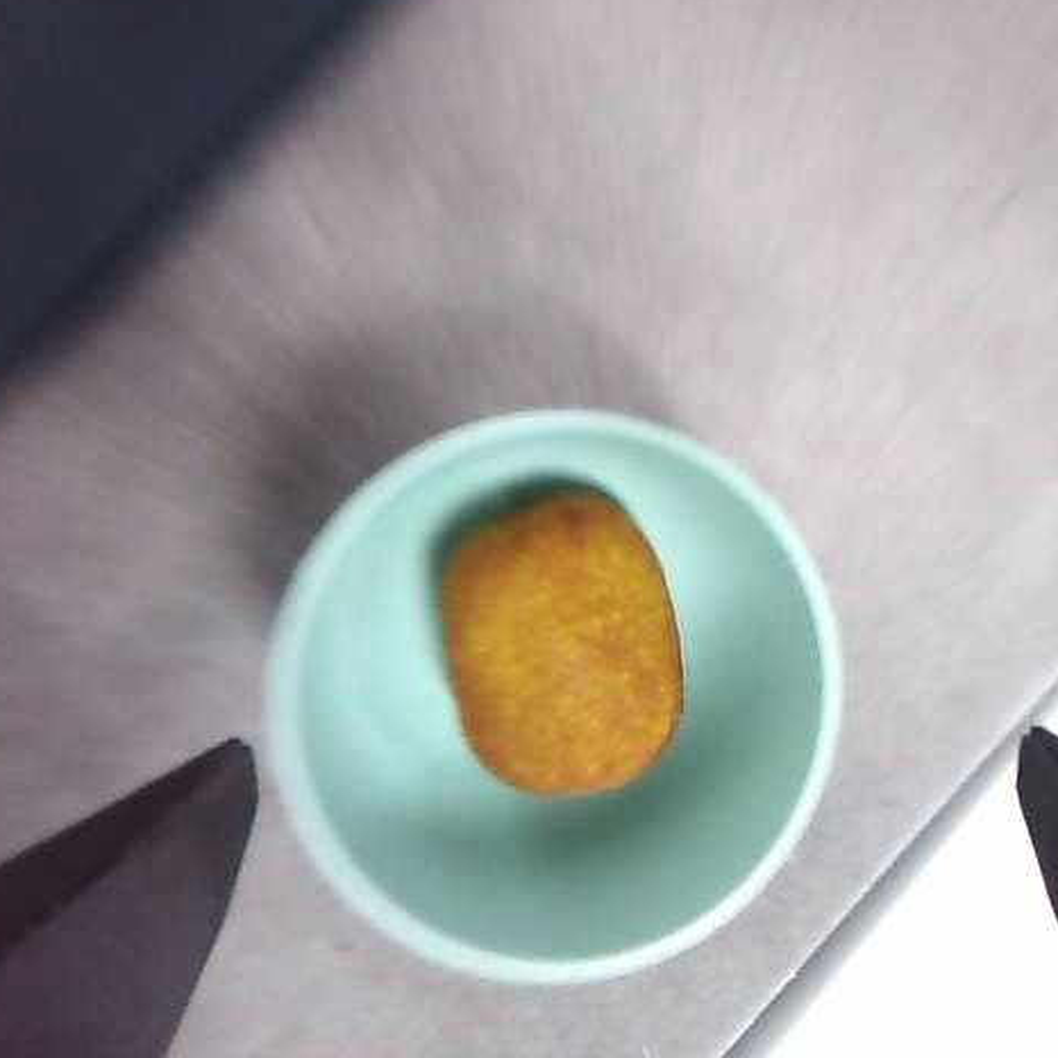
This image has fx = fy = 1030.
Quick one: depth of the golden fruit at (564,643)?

Roughly 23.1 centimetres.

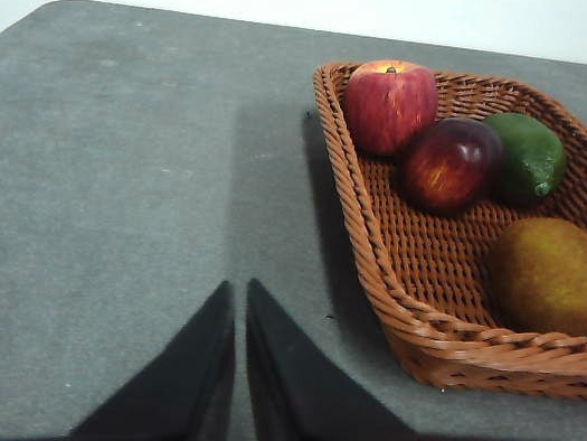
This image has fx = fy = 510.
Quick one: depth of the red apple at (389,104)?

Roughly 36.1 centimetres.

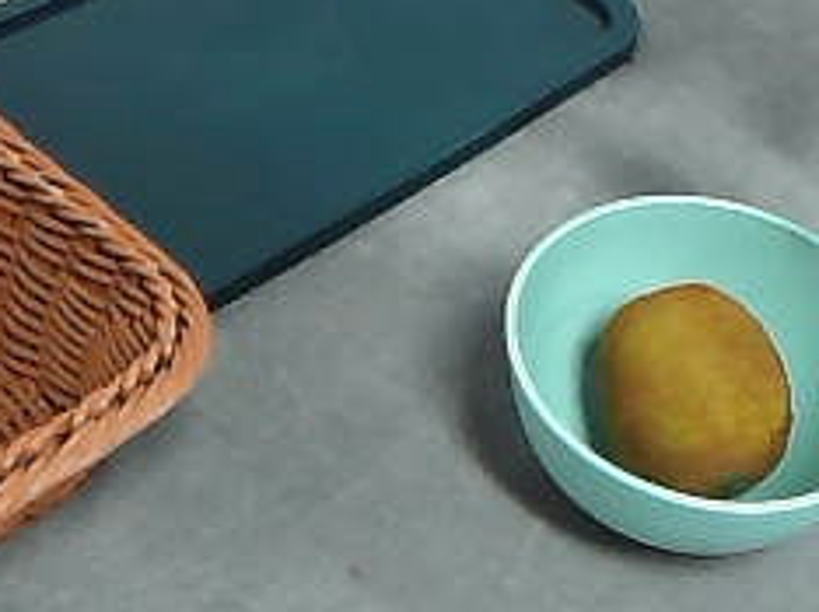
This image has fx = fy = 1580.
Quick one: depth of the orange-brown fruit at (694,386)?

Roughly 46.6 centimetres.

